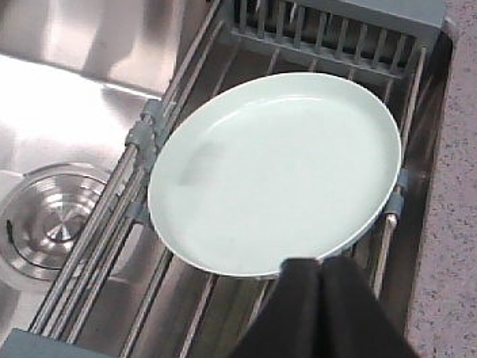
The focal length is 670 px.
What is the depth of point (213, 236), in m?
0.457
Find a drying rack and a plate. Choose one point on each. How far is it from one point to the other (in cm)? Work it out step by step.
Drying rack: pixel (286, 14), depth ≈ 57.1 cm
Plate: pixel (279, 170), depth ≈ 48.7 cm
Offset across the image ≈ 12.9 cm
Depth offset = 57.1 - 48.7 = 8.4 cm
Straight-line distance = √(offset across the image² + depth offset²) = √(12.9² + 8.4²) = 15.4 cm
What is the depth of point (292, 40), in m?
0.592
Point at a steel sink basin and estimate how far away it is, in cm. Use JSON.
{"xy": [35, 38], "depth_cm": 68.1}
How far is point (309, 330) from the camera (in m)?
0.090
